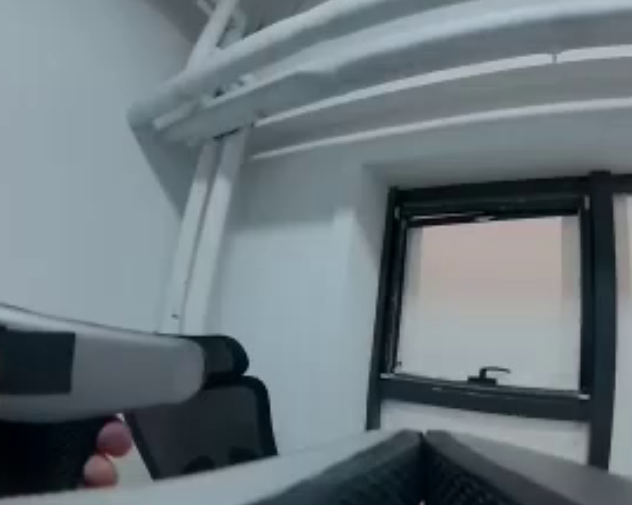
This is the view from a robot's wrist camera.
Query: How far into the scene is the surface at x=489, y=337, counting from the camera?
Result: 128 cm
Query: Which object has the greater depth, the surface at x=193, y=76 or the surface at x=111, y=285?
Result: the surface at x=111, y=285
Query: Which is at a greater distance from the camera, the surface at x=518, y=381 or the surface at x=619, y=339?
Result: the surface at x=518, y=381
